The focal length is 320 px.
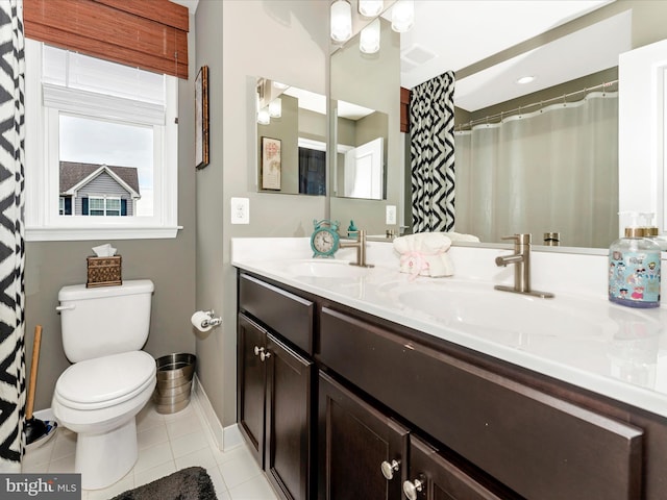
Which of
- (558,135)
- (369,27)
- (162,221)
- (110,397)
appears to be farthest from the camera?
(162,221)

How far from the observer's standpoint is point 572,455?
388mm

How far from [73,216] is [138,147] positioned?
1.74 ft

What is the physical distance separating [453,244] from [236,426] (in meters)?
1.34

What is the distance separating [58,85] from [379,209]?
5.92 feet

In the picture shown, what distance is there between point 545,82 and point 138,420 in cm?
237

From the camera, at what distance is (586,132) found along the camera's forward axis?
33.5 inches

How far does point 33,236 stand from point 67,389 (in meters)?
0.88

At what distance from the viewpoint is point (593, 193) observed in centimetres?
85

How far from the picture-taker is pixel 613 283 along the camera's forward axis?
0.74 meters

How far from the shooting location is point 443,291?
93 cm

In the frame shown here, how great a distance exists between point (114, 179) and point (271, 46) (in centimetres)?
118

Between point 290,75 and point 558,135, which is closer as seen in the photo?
point 558,135

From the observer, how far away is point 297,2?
1.66 meters

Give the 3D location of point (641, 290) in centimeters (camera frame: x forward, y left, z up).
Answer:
(69, -66, -9)

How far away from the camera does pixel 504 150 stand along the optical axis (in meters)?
1.03

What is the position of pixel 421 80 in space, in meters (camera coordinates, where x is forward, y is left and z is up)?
(1.30, -0.36, 0.69)

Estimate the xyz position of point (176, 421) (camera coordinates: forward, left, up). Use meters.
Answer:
(1.78, 0.87, -0.95)

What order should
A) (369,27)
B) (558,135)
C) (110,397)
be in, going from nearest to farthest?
(558,135), (110,397), (369,27)

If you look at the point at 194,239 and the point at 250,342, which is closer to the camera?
the point at 250,342

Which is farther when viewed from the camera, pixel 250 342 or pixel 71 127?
pixel 71 127

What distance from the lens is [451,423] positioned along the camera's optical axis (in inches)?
21.0

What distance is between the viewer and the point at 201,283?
1.94 m
